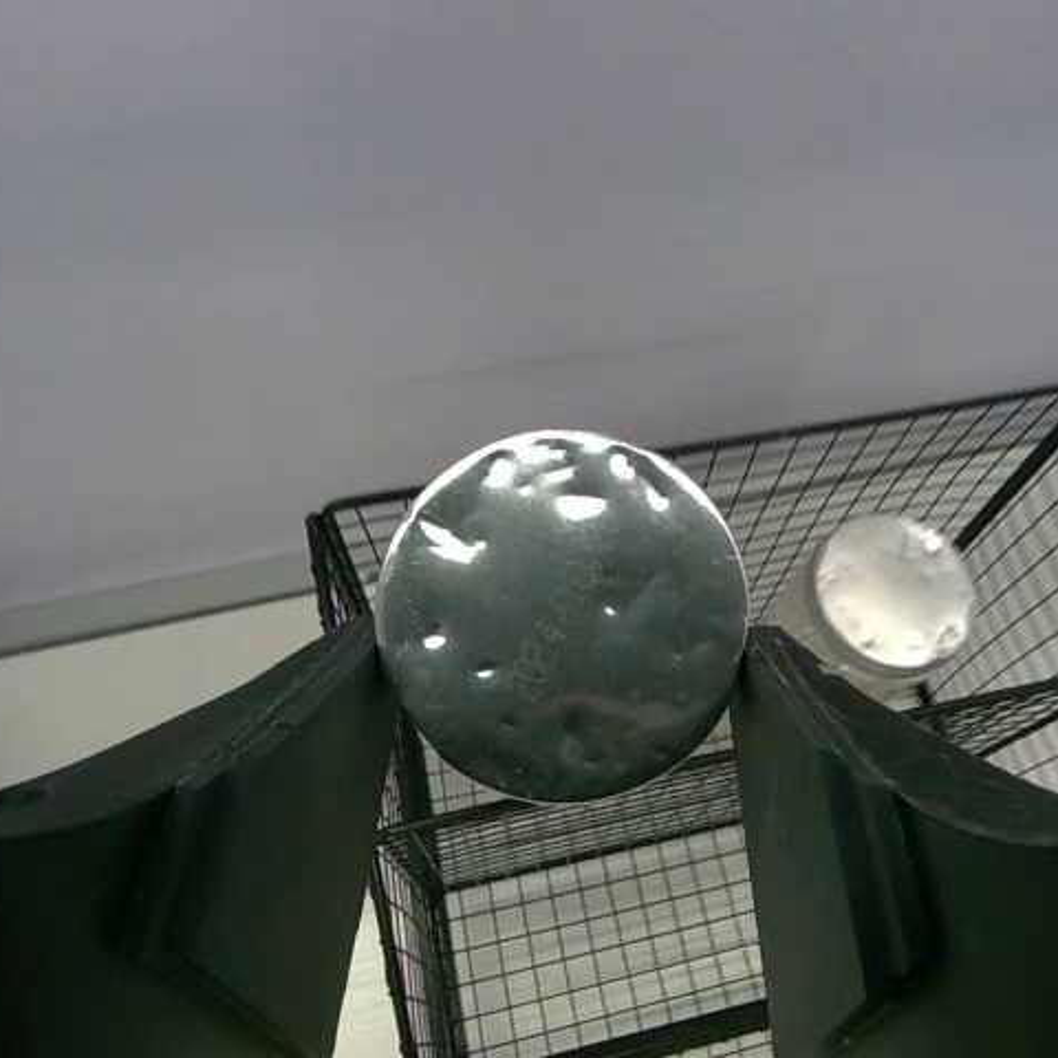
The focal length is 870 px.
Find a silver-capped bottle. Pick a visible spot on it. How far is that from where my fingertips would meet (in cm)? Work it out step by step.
Where the fingertips would meet: at (561, 641), depth ≈ 14.9 cm
Silver-capped bottle: at (565, 594), depth ≈ 13.3 cm
Ahead = object depth − fingertip depth = 13.3 − 14.9 = -1.6 cm
Right of the fingertips ≈ 0.1 cm
Down from the fingertips ≈ -0.9 cm
Distance = √(ahead² + right² + down²) = √((-1.6)² + 0.1² + (-0.9)²) = 1.8 cm
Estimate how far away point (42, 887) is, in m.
0.052
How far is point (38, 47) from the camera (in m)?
0.238
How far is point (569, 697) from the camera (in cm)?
13.3
